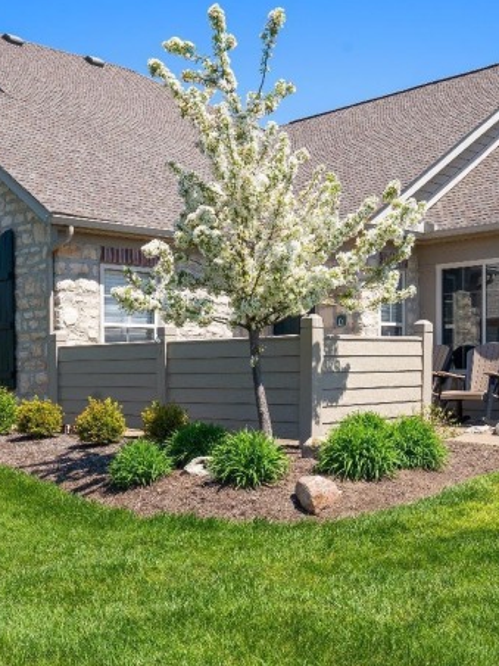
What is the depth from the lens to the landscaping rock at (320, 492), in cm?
701.6
